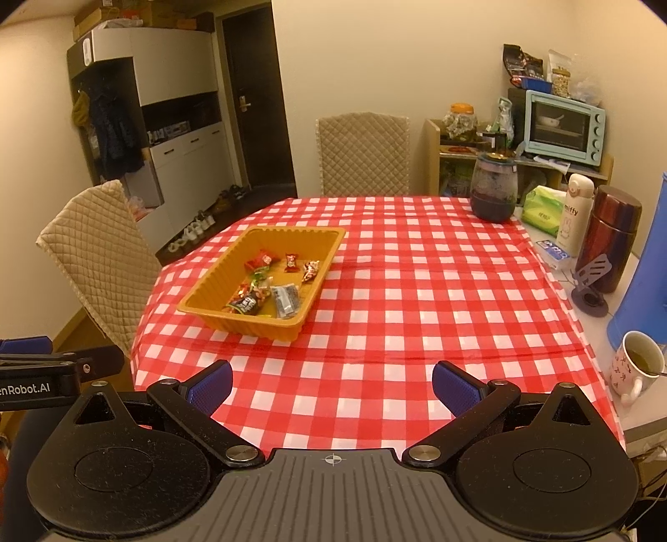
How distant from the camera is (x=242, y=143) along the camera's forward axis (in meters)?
3.16

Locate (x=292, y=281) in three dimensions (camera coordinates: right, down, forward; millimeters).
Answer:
(-76, -11, 576)

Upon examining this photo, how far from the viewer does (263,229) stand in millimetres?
627

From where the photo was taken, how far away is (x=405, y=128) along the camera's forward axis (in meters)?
1.25

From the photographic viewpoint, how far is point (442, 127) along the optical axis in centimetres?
129.0

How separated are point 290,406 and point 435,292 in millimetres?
306

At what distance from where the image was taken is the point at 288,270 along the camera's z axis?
60.3 centimetres

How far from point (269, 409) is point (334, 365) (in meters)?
0.11

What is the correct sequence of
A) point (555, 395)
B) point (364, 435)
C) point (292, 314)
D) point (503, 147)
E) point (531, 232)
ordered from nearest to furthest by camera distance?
point (555, 395), point (364, 435), point (292, 314), point (531, 232), point (503, 147)

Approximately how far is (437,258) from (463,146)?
0.95m

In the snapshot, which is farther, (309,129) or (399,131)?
(309,129)

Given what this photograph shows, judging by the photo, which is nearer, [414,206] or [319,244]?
[319,244]

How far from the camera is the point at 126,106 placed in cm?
169.8

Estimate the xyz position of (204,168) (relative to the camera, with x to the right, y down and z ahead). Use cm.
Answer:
(-126.4, -116.8, 270.5)

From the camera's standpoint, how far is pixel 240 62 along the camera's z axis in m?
2.60

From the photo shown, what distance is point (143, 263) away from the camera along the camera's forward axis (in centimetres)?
106.4

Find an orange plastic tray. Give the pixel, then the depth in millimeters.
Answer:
(217,271), 527 millimeters

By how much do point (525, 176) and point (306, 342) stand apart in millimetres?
1447

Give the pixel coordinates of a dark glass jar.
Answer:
(493,187)
